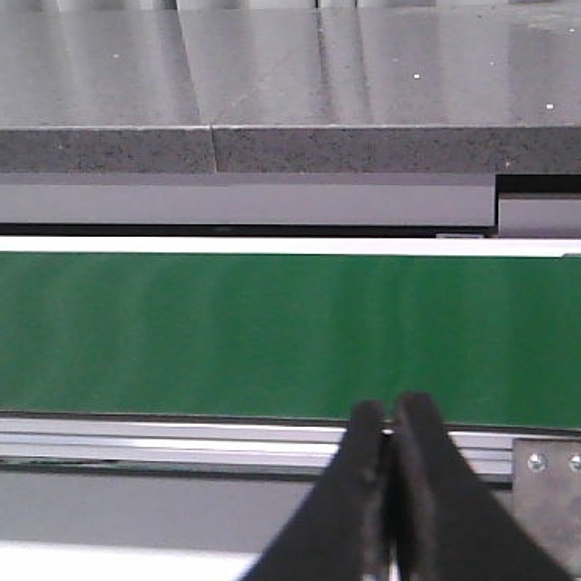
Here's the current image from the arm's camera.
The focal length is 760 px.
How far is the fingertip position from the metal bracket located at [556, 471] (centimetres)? 19.1 cm
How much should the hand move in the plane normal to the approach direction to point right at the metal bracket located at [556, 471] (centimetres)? right: 6.3 cm, down: 11.0 cm
